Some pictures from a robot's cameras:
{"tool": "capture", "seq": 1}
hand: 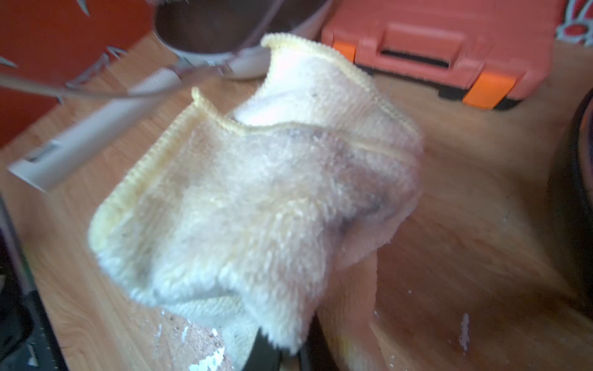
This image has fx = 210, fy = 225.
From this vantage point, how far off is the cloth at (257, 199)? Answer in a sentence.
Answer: Measured from the camera, the cloth at (257, 199) is 0.066 metres away.
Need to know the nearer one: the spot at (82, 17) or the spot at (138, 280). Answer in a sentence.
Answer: Of the spot at (82, 17) and the spot at (138, 280), the shallower in depth is the spot at (138, 280).
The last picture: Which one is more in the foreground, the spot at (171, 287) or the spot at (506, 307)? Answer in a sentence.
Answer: Between the spot at (506, 307) and the spot at (171, 287), the nearer to the camera turns out to be the spot at (171, 287).
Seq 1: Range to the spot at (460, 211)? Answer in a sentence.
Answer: Measured from the camera, the spot at (460, 211) is 0.230 metres away.
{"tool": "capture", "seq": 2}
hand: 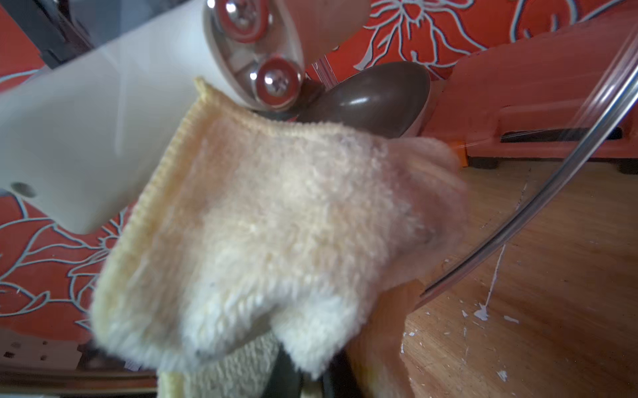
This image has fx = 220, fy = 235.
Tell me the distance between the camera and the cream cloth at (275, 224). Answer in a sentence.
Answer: From where the picture was taken, the cream cloth at (275, 224) is about 0.057 metres away.
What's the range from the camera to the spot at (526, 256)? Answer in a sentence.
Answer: Measured from the camera, the spot at (526, 256) is 0.219 metres away.
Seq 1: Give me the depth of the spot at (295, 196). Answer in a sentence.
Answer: In camera coordinates, the spot at (295, 196) has a depth of 0.064 metres.
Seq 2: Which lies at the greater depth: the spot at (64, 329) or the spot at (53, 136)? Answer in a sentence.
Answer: Between the spot at (64, 329) and the spot at (53, 136), the object deeper in the scene is the spot at (64, 329).
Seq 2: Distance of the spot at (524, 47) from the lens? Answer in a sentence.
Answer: Looking through the camera, the spot at (524, 47) is about 0.308 metres away.
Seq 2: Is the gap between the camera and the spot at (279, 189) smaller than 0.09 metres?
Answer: Yes.
